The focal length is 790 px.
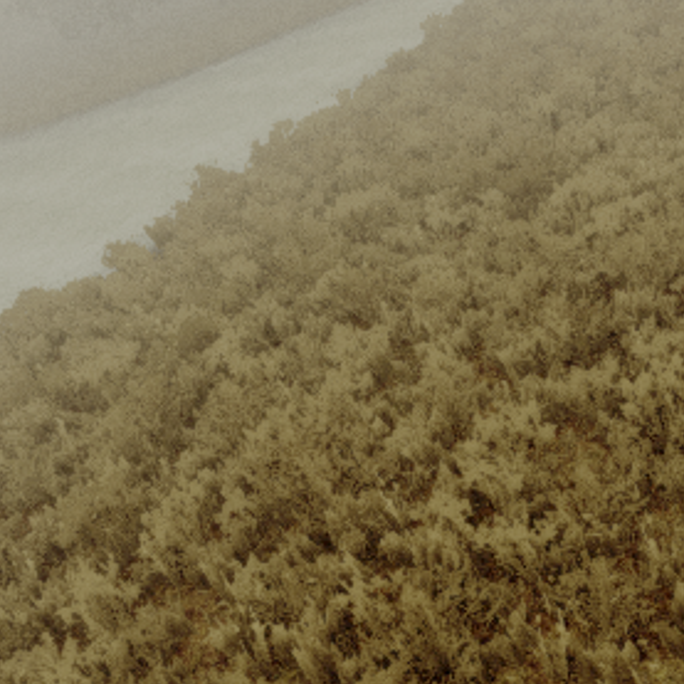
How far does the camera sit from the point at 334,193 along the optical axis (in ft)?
38.2

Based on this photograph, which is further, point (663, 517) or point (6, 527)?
point (6, 527)

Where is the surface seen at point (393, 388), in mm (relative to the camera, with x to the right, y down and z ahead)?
(503, 395, 7121)

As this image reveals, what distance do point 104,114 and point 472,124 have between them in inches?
760

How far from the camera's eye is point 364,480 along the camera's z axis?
19.6ft

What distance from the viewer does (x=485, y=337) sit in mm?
6885

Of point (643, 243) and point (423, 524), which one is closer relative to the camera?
point (423, 524)

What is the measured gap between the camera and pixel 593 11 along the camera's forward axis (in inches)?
582

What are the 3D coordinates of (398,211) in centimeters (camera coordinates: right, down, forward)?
(74, -164, 966)

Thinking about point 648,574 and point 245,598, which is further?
point 245,598

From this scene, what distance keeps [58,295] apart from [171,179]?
6.88 metres

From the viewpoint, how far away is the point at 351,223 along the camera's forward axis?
33.2ft

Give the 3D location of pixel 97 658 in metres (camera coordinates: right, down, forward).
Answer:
(-1.49, 1.96, 5.46)

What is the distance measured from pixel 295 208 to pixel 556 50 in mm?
5447

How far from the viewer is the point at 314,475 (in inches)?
232

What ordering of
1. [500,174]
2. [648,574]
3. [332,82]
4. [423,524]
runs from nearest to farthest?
[648,574], [423,524], [500,174], [332,82]

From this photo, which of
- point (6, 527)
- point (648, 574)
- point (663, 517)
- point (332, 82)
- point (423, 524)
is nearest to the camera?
point (648, 574)

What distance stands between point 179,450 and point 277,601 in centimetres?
272

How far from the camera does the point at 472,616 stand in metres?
4.66

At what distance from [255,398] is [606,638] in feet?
12.3

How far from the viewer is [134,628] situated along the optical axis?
5.56m

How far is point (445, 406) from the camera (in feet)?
20.8

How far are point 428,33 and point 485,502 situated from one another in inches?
610
